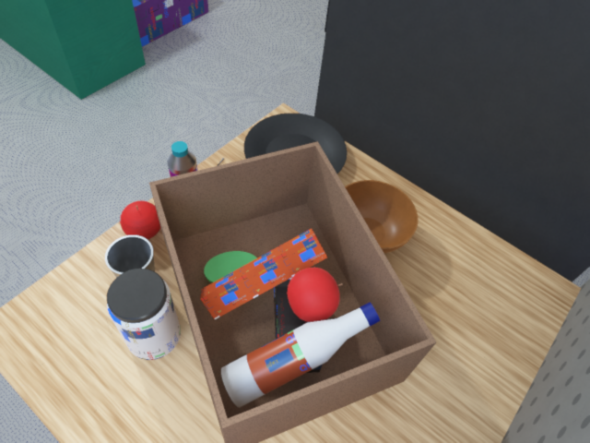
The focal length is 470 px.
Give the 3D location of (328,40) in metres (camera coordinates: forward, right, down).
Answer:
(1.158, 0.082, -0.443)

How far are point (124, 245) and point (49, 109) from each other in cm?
150.1

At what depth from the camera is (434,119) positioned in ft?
3.593

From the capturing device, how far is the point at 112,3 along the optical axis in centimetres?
188.8

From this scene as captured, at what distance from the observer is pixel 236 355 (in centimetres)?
77.9

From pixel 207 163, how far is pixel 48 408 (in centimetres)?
54.3

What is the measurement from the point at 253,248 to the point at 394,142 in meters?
0.529

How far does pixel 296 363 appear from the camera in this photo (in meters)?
0.645

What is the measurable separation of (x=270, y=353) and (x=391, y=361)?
6.42 inches

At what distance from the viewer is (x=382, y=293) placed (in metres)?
0.745

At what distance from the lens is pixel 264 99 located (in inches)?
83.83

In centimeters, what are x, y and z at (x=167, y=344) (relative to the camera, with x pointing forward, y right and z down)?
(74.5, -20.1, 19.4)

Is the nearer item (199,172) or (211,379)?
(211,379)

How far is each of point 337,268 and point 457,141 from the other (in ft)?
1.466

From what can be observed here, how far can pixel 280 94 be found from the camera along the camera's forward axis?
2.156m

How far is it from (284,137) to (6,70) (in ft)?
5.577

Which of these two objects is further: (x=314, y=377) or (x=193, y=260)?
(x=193, y=260)

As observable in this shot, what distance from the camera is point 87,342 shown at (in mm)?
776

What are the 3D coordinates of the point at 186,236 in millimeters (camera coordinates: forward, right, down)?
(906, -207, 29)

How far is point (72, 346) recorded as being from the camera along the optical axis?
2.529ft

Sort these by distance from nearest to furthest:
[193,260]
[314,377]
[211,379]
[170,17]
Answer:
[211,379]
[314,377]
[193,260]
[170,17]

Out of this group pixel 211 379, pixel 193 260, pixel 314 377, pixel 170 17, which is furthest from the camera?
pixel 170 17
